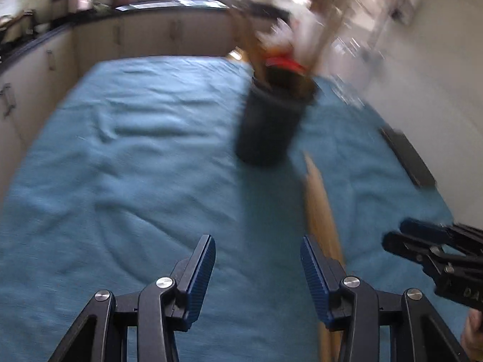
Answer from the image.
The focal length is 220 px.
- Compared with the spot now at the image centre, does the blue cloth near (134, 170) slip out of the picture later or earlier when the camera turns left?
- Later.
- Is the blue cloth near (134, 170) neither left of the centre nor in the exact middle of the photo?
- No.
